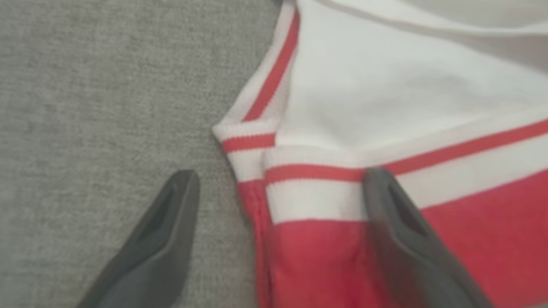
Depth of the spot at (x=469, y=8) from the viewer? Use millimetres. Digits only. 120
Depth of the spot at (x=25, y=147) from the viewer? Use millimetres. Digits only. 99
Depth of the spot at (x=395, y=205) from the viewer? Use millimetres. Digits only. 89
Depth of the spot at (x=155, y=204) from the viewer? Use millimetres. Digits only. 90
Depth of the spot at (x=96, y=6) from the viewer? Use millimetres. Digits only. 116
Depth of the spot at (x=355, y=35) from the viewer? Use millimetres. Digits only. 116
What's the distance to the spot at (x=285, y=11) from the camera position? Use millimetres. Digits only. 121
